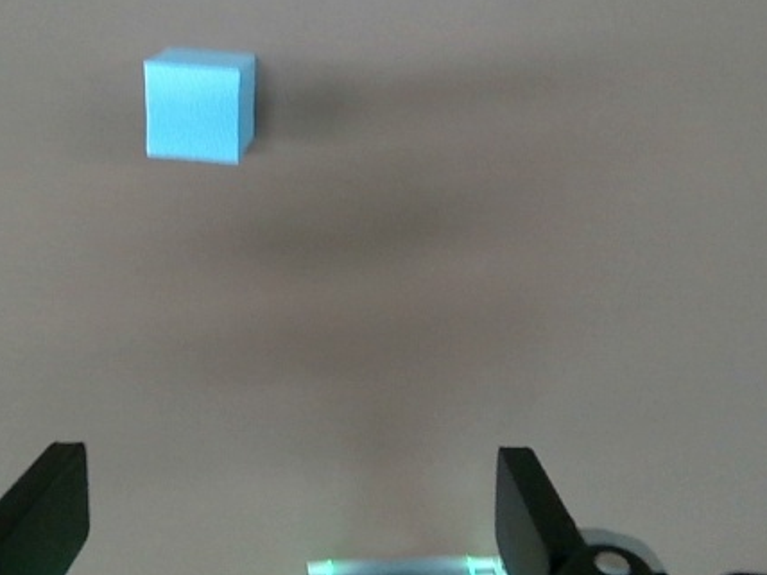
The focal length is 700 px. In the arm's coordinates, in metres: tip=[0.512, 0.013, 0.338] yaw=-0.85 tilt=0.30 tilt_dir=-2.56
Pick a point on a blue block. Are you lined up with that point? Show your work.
Blue block: at (199, 90)
Spot straight below the gripper: (343, 101)
Offset right in the image: about -0.086 m
Offset up in the image: about 0.022 m
Image right, in the arm's axes = (cos(yaw), sin(yaw)) = (cos(-0.85), sin(-0.85)) = (0.660, -0.751)
Image up, in the arm's axes = (-sin(yaw), cos(yaw)) = (0.751, 0.660)
Move = offset right * image right + offset up * image up = -0.086 * (0.660, -0.751) + 0.022 * (0.751, 0.660) = (-0.040, 0.079) m
New position = tip + move = (0.512, 0.013) + (-0.040, 0.079) = (0.472, 0.092) m
Distance to move = sqrt((-0.040)^2 + 0.079^2) = 0.089 m
Lined up (within 0.02 m)? 0.089 >= 0.02, so no
